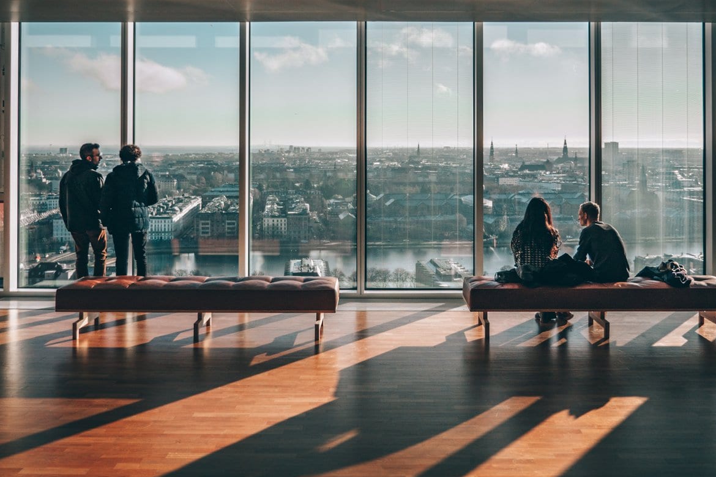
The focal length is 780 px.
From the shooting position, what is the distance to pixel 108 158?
8.77 metres

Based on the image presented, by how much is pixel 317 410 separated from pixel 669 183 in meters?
5.55

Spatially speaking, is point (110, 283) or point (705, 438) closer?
point (705, 438)

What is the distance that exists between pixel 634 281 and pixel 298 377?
10.1 ft

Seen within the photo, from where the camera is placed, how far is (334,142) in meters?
8.57

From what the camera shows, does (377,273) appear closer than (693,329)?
No

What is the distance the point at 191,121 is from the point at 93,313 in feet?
7.80

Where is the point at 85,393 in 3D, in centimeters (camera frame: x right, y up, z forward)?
(-172, -98, 514)

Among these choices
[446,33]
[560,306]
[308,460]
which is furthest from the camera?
[446,33]

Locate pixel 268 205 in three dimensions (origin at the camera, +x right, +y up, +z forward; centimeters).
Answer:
(-99, 37, 872)

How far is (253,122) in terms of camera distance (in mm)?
8610

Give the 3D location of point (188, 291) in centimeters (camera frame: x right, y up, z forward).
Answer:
(-138, -43, 652)

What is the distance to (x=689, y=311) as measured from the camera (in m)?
6.71

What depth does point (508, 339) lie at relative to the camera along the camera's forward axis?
6.57m

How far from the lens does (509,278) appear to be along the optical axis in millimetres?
6651

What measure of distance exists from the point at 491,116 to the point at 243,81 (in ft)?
8.99

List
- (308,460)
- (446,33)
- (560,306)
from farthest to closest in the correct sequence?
(446,33) → (560,306) → (308,460)

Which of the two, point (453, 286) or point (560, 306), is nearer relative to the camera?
point (560, 306)

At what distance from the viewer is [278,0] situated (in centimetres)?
663

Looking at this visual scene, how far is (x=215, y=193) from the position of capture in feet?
28.7

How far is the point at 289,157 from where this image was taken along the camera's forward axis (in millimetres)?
8617

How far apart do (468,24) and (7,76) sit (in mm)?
5055

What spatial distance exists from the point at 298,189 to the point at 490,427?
4.82 m
